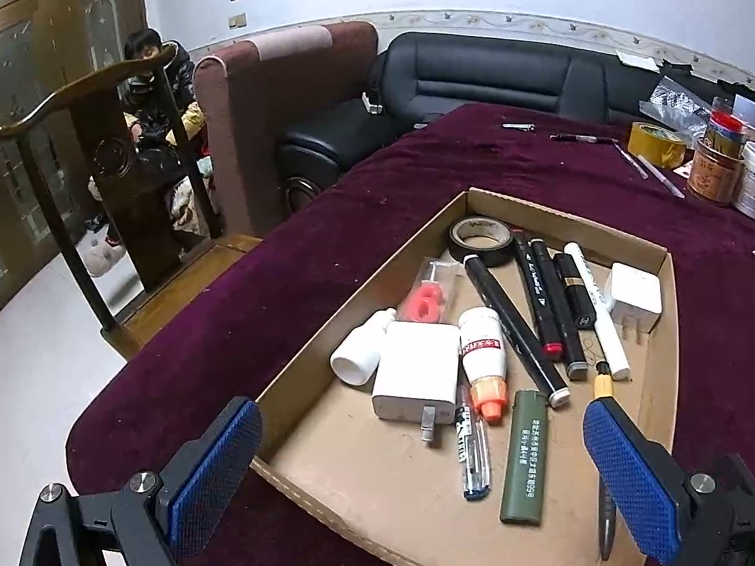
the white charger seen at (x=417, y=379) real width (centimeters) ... 4.5
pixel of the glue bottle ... (x=482, y=353)
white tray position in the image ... Can't see any white tray.
